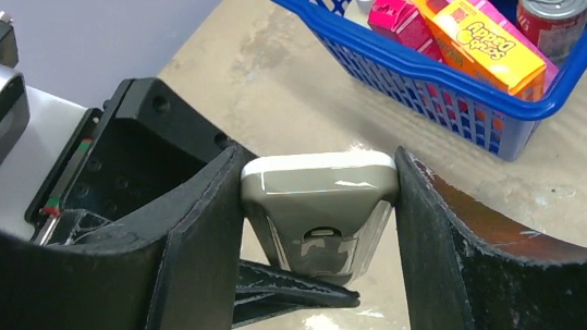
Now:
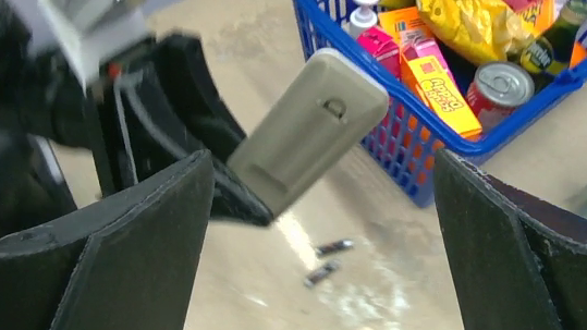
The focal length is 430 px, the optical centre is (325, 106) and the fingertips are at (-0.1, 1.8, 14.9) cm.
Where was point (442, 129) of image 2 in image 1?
[493, 97]
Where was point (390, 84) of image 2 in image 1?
[416, 66]
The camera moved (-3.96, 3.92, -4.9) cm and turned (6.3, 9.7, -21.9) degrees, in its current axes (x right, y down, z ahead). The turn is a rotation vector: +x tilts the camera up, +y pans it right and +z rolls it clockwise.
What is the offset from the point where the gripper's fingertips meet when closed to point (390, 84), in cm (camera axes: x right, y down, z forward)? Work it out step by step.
In image 1: (416, 66)
Lens distortion: small
Corrected for the turn = (416, 66) rotated by (-6.3, -9.7, 21.9) degrees = (343, 135)
Shift in y = 135 - 84 = 51 px
Pixels from centre = 135 - 106 = 29 px
Depth = (focal length × move down - pixels from centre × move ahead) / shift = (430 × 3.92 - 29 × (-4.9)) / 51 = (1685.6 - (-142.1)) / 51 = 1827.7 / 51 = 35.8 cm
Right of the camera = (x - centre x) × depth / focal length = (390 - 325) × 35.8 / 430 = 5.4 cm
Down from the camera = (y - centre y) × depth / focal length = (84 - 106) × 35.8 / 430 = -1.8 cm
Offset = (right, down, depth) - fingertips = (5.4, -1.8, 35.8) - (-0.1, 1.8, 14.9) = (5.5, -3.6, 20.9) cm
Between the fingers? no
